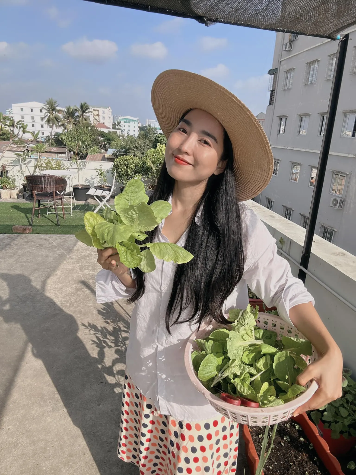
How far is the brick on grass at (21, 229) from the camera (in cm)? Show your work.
Opposite edges: (12, 229), (32, 230)
Actual size: about 35.4 cm
Size in pixels = sqrt((32 - 12)^2 + (230 - 229)^2) = 20 px
Focal length: about 300 px
Distance from the camera = focal length * actual size / size in pixels = 300 * 35.4 / 20 = 531.0 cm
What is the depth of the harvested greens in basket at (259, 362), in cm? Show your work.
Opposite edges: (191, 354), (313, 354)
Actual size: about 33.8 cm
Size in pixels = 313 - 191 = 122 px
Distance from the camera = focal length * actual size / size in pixels = 300 * 33.8 / 122 = 83.1 cm
